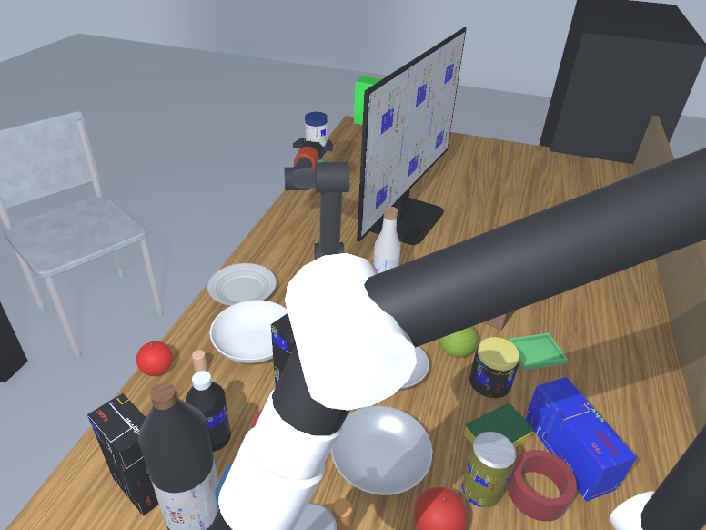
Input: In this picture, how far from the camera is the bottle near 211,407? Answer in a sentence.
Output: The distance between the lens and the bottle near 211,407 is 905 millimeters.
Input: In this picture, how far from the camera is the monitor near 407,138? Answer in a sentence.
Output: The distance between the lens and the monitor near 407,138 is 1384 millimeters.
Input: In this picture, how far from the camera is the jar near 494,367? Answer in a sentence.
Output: The distance between the lens and the jar near 494,367 is 1036 millimeters.
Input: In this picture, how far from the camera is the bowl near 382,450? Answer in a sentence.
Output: The distance between the lens and the bowl near 382,450 is 980 millimeters.
